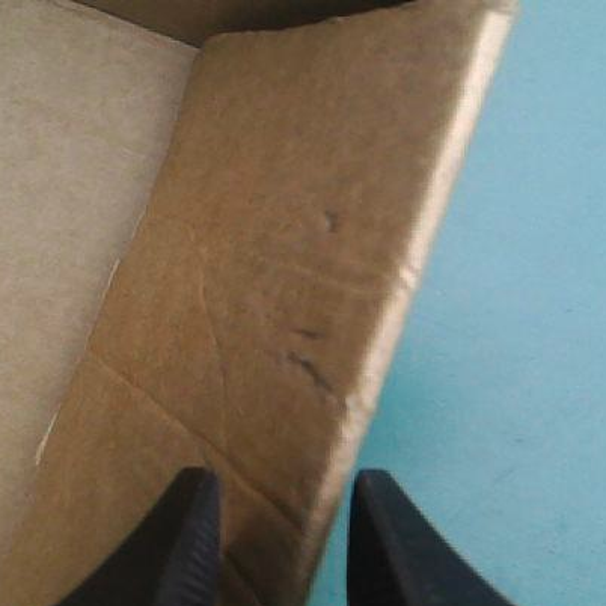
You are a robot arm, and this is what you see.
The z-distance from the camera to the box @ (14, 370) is 21 centimeters.
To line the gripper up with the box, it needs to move 8 centimeters left.
